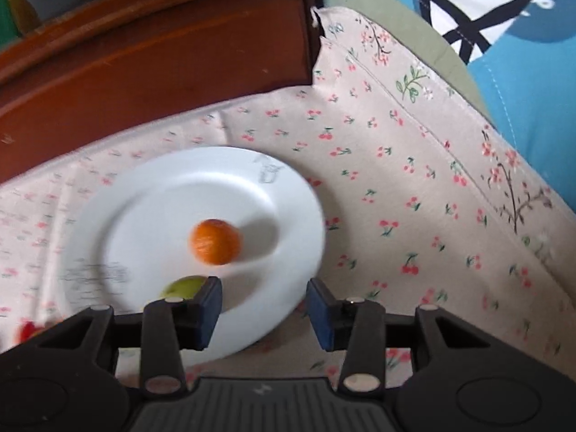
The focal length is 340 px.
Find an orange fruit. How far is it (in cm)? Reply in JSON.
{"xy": [214, 239], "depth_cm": 22.0}
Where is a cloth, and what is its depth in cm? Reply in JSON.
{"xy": [411, 176], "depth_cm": 25.4}
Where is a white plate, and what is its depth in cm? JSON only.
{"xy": [126, 249], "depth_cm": 25.6}
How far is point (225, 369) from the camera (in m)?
0.186
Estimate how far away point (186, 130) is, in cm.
36.0
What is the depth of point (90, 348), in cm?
6.4
